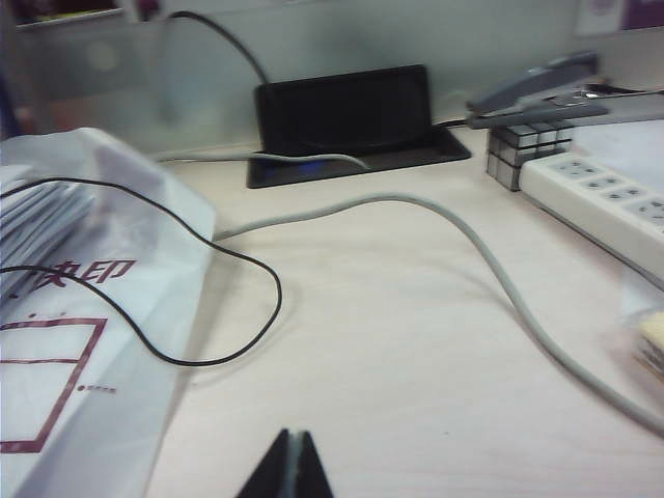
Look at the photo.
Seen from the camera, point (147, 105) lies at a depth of 61.1cm.
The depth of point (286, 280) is 37.8cm.
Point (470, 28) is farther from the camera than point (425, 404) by 34.0cm.
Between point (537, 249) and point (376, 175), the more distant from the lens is point (376, 175).
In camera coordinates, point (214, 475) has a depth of 24.3cm.
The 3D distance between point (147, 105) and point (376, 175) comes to 31.7cm.
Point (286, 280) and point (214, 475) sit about 16.5cm from each other.
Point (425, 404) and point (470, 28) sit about 51.8cm from each other.
